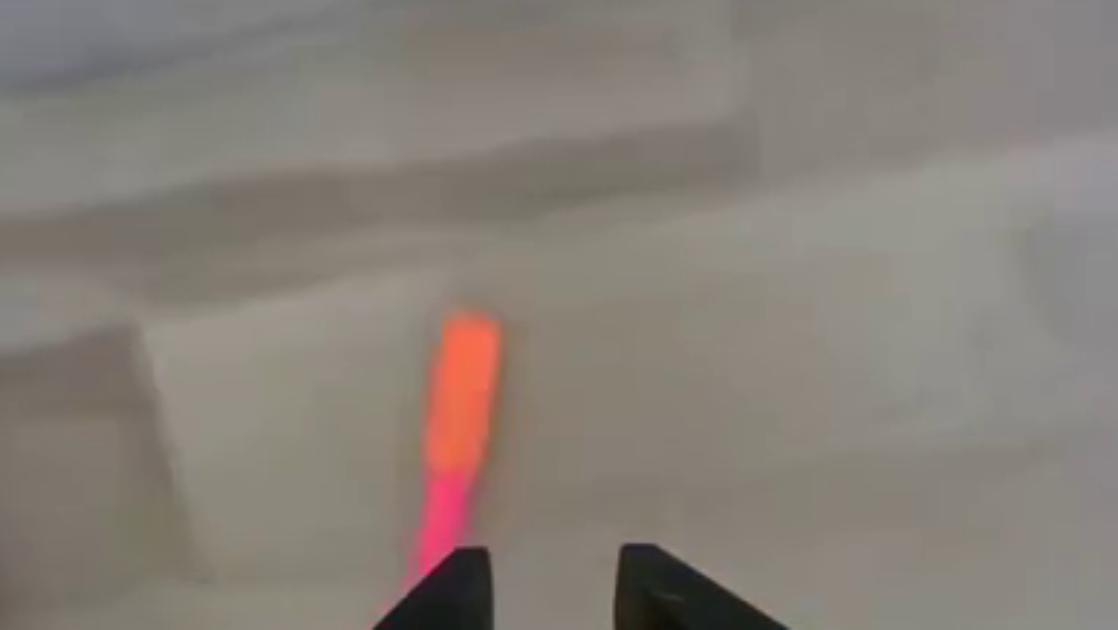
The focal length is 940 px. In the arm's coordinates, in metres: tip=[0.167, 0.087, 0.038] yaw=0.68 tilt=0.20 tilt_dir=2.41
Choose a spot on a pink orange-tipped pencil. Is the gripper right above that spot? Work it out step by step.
Pink orange-tipped pencil: at (463, 391)
Spot straight below the gripper: (531, 495)
Gap right in the picture ~ -0.012 m
Gap up in the picture ~ 0.019 m
Picture right, in the arm's axes = (cos(yaw), sin(yaw)) = (cos(0.68), sin(0.68)) = (0.778, 0.629)
Picture up, in the arm's axes = (-sin(yaw), cos(yaw)) = (-0.629, 0.778)
Move = gap right * picture right + gap up * picture up = -0.012 * (0.778, 0.629) + 0.019 * (-0.629, 0.778) = (-0.021, 0.007) m
Goal = tip + move = (0.167, 0.087) + (-0.021, 0.007) = (0.146, 0.094) m
Length of the move = sqrt((-0.021)**2 + 0.007**2) = 0.022 m
Lined up (within 0.02 m)? 0.022 >= 0.02, so no
